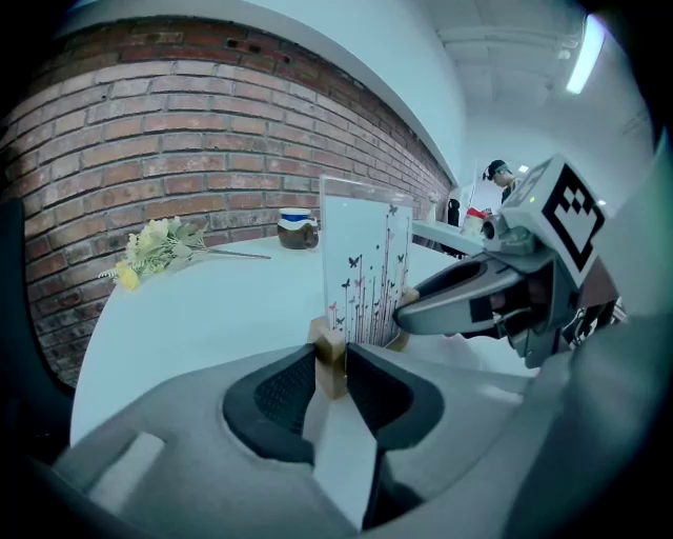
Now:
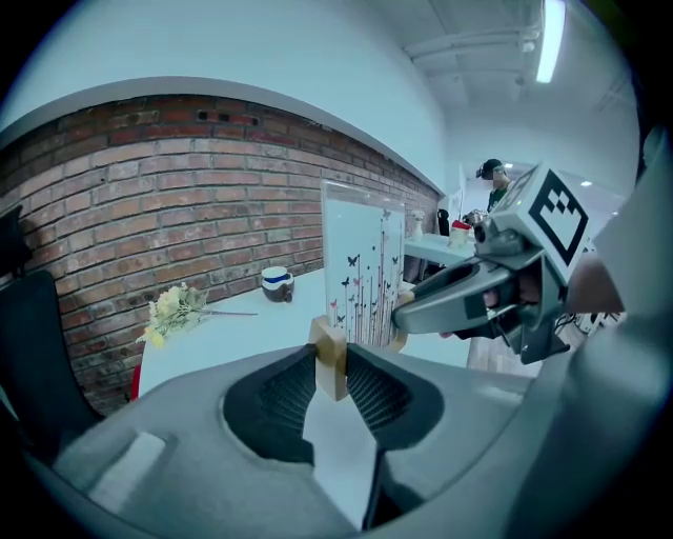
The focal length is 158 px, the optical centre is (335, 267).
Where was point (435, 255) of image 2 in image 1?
[449, 239]
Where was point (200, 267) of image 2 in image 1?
[200, 206]
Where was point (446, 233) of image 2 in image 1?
[455, 223]
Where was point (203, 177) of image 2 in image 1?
[221, 102]
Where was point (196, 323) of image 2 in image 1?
[185, 262]
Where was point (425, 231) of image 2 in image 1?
[436, 217]
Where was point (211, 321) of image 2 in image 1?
[207, 263]
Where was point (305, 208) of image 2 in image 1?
[327, 160]
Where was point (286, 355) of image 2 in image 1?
on the gripper
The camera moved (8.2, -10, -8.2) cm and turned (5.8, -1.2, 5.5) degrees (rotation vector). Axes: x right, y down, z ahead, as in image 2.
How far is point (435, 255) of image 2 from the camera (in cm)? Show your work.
Match in image 1: (449, 239)
Lens distortion: too large to triangulate
Depth ≈ 118.2 cm
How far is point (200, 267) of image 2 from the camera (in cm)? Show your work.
Match in image 1: (200, 206)
Lens distortion: too large to triangulate
Depth ≈ 45.3 cm
